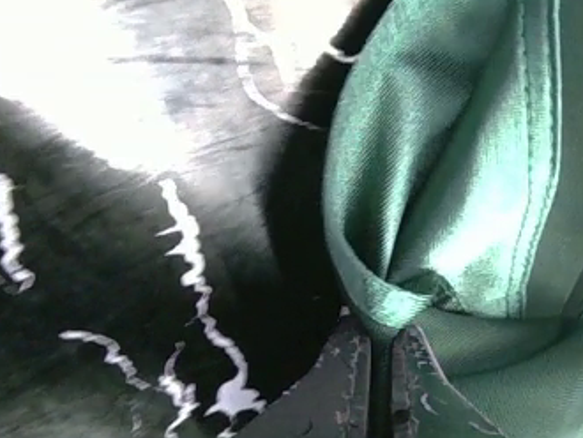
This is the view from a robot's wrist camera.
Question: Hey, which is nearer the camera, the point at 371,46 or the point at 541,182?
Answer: The point at 371,46

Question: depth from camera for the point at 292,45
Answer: 12.4 centimeters

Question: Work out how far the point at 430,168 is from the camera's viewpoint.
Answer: 14.7 centimeters

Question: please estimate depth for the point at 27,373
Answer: 11.7 centimeters

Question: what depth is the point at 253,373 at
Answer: 14.2 centimeters

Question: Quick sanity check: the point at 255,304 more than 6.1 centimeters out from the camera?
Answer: Yep

